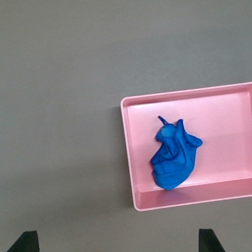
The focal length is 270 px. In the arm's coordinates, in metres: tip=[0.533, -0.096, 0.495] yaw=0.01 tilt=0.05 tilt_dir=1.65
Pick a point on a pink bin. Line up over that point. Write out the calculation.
Pink bin: pixel (129, 163)
Spot straight below the gripper: (131, 149)
Offset right in the image ≈ -0.002 m
Offset up in the image ≈ -0.023 m
Image right, in the arm's axes = (cos(yaw), sin(yaw)) = (cos(0.01), sin(0.01)) = (1.000, 0.010)
Image up, in the arm's axes = (-sin(yaw), cos(yaw)) = (-0.010, 1.000)
Move = offset right · image right + offset up · image up = -0.002 · (1.000, 0.010) + (-0.023) · (-0.010, 1.000) = (-0.002, -0.023) m
Goal = tip + move = (0.533, -0.096) + (-0.002, -0.023) = (0.531, -0.119) m
Distance to move = √((-0.002)² + (-0.023)²) = 0.023 m
Already lined up (within 0.02 m)? 0.023 ≥ 0.02, so no
